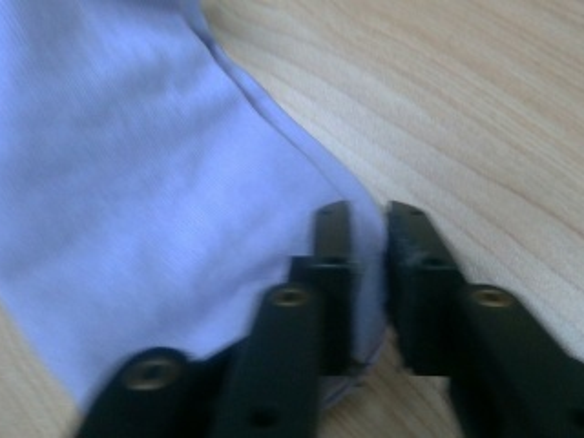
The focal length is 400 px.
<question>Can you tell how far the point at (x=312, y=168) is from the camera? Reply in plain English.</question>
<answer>Somewhere near 11.7 cm.</answer>
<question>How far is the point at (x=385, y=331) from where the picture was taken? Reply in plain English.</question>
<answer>I'd say 9.3 cm.</answer>
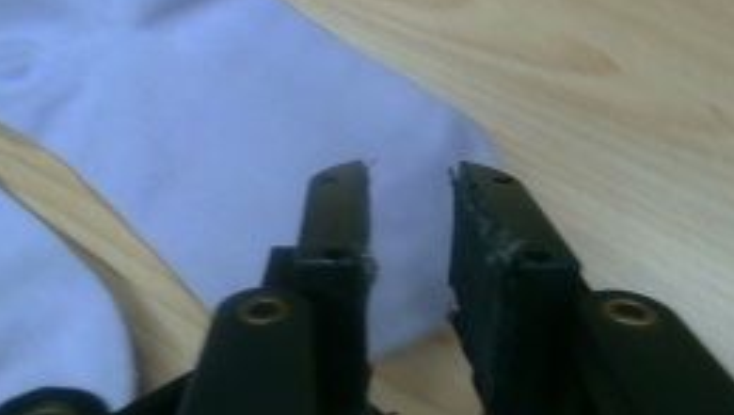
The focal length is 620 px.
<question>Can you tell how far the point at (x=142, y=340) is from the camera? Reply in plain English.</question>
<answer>Somewhere near 16.1 cm.</answer>
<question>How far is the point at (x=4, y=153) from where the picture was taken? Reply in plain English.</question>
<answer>I'd say 17.9 cm.</answer>
